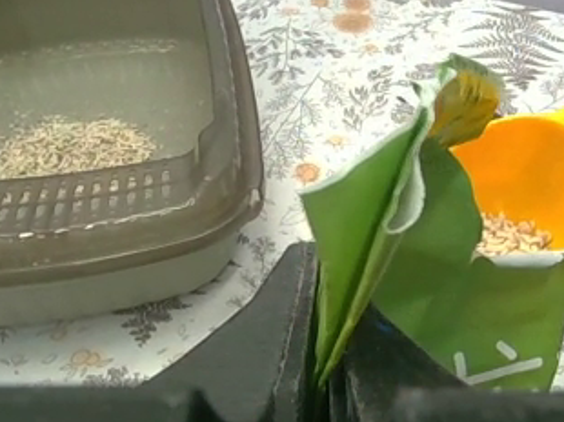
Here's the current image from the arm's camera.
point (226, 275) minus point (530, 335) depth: 10.2 inches
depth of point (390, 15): 28.2 inches
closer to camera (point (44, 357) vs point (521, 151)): point (521, 151)
